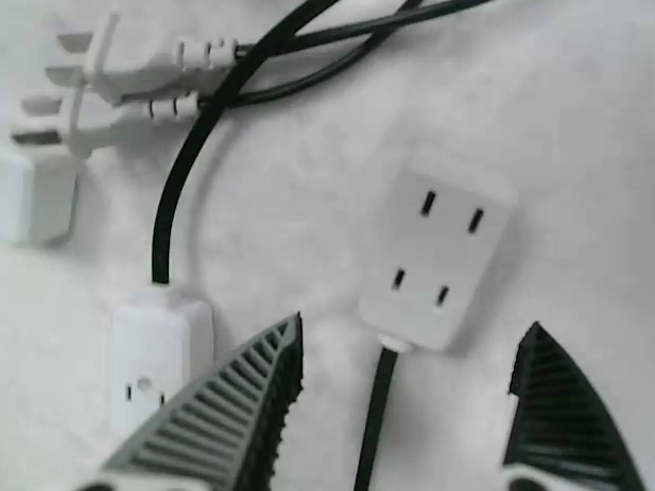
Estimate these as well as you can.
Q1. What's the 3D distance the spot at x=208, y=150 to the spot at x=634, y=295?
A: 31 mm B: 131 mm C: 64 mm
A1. B

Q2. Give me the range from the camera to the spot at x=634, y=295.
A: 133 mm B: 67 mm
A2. A

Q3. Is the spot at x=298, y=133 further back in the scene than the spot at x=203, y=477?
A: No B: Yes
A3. B

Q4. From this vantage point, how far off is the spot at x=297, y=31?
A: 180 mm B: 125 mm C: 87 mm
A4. B

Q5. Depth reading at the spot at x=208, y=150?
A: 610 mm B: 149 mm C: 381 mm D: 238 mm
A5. B

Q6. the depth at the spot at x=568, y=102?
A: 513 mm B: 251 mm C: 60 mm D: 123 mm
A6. D

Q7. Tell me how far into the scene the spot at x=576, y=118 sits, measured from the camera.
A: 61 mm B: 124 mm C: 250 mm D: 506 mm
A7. B

